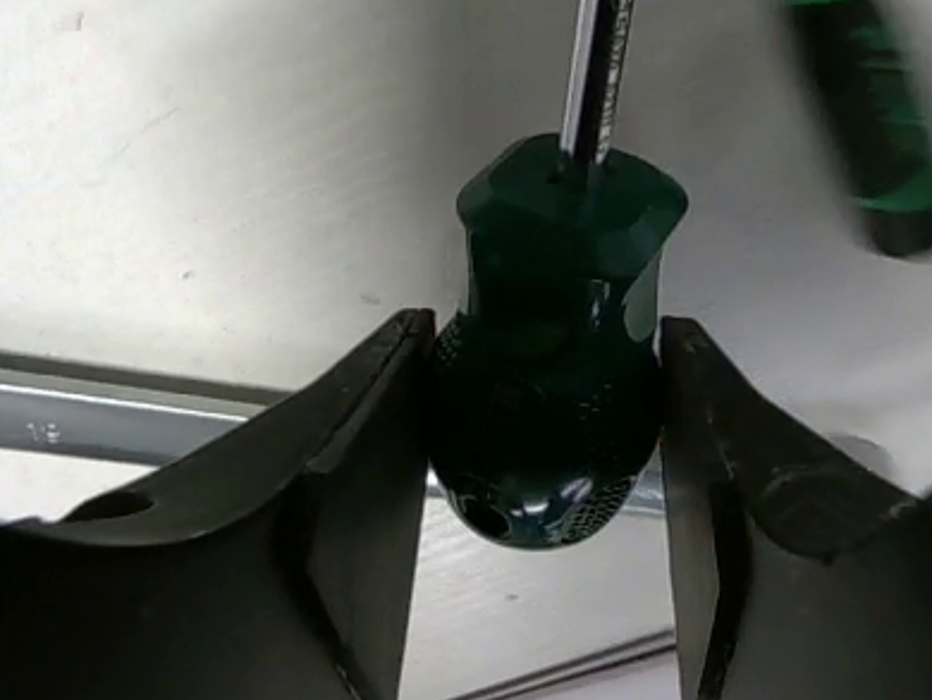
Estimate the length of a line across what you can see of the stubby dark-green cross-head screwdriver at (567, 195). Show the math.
True size ≈ 2.9 cm
Endpoints: (467, 184), (685, 209)
Size in the image = √((685 − 467)² + (209 − 184)²) = 219 px
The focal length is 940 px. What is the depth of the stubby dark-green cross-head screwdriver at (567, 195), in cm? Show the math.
Distance = focal length × true size / size in the image = 940 × 2.9 / 219 = 12.4 cm
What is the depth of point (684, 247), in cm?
16.2
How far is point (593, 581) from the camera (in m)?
0.227
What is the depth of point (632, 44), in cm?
13.7
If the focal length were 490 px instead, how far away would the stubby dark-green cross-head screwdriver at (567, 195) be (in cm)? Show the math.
Distance = focal length × true size / size in the image = 490 × 2.9 / 219 = 6.5 cm
